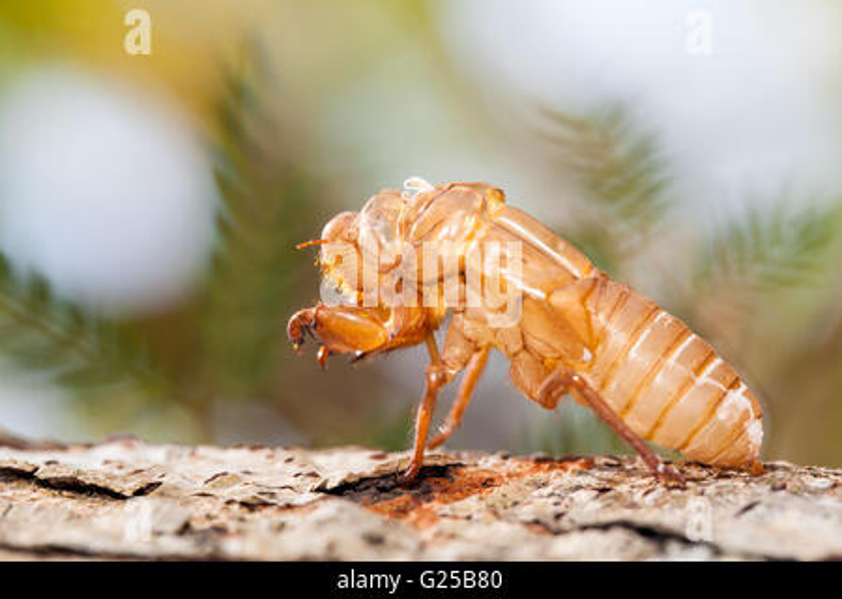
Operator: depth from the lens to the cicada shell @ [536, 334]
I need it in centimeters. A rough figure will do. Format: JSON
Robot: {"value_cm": 7}
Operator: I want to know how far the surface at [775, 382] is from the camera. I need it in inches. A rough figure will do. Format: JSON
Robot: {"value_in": 4}
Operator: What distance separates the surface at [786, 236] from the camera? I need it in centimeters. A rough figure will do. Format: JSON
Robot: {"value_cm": 7}
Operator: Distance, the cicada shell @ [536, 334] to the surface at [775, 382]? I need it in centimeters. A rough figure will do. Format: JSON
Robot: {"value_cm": 3}
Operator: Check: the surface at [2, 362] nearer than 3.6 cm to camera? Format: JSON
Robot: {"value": false}
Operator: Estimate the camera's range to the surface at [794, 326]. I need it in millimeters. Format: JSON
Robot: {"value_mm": 90}
